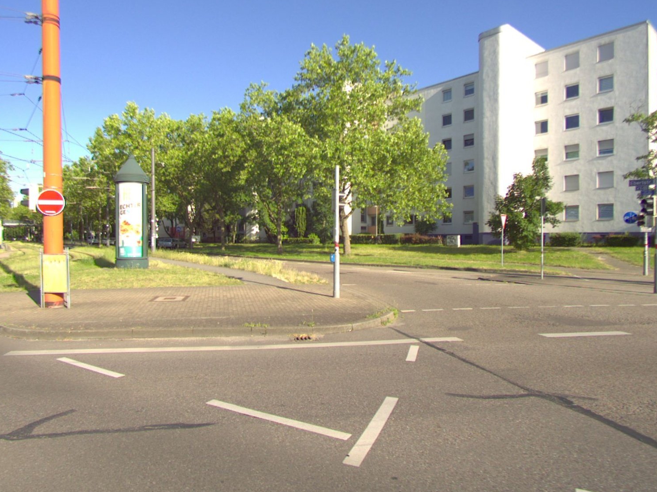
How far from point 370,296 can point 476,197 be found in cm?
4060

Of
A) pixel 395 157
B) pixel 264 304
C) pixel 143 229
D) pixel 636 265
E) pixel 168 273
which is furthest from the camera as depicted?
pixel 395 157

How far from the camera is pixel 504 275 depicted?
68.8ft

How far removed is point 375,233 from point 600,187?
83.6ft

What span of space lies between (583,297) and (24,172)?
112 feet

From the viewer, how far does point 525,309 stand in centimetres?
1008

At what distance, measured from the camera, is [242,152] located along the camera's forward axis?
37.0 metres

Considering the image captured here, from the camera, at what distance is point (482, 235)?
1755 inches

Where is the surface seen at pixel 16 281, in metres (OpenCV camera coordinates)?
(-12.15, 1.36, 16.05)

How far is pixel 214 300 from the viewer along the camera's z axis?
11.0m

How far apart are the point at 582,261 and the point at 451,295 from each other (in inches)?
788

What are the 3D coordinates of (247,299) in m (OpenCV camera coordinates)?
(-2.10, 1.34, 11.24)

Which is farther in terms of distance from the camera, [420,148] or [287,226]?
[287,226]

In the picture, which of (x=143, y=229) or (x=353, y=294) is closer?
(x=353, y=294)

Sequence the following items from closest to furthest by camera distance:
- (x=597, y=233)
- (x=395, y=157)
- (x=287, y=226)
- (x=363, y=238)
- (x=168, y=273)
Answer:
(x=168, y=273), (x=395, y=157), (x=597, y=233), (x=363, y=238), (x=287, y=226)

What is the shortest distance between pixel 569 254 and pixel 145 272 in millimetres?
27068

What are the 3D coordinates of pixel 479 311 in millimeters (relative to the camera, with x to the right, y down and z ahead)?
(3185, 1357, 9733)

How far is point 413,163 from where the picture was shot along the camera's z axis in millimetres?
33567

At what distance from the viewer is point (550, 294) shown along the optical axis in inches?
520

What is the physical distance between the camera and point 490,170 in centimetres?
4383

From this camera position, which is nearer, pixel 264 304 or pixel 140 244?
pixel 264 304

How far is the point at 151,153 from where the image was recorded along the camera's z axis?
38607 mm

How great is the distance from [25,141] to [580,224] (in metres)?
43.9
